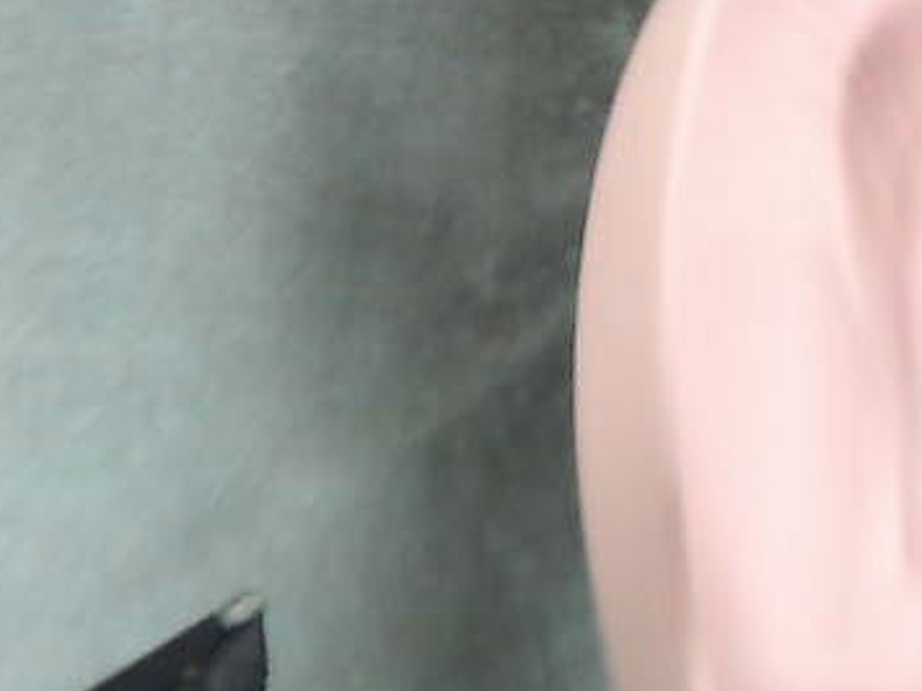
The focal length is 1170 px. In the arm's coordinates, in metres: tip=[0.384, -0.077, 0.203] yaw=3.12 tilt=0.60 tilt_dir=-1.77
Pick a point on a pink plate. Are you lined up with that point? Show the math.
Pink plate: pixel (814, 394)
Spot straight below the gripper: (602, 627)
Gap right in the image ≈ 0.053 m
Gap up in the image ≈ 0.048 m
Image right, in the arm's axes = (cos(yaw), sin(yaw)) = (cos(3.12), sin(3.12)) = (-1.000, 0.022)
Image up, in the arm's axes = (-sin(yaw), cos(yaw)) = (-0.022, -1.000)
Move = gap right · image right + gap up · image up = 0.053 · (-1.000, 0.022) + 0.048 · (-0.022, -1.000) = (-0.054, -0.047) m
Target = tip + move = (0.384, -0.077) + (-0.054, -0.047) = (0.330, -0.124) m
Length of the move = √((-0.054)² + (-0.047)²) = 0.072 m
Lined up (within 0.02 m)? 0.072 ≥ 0.02, so no
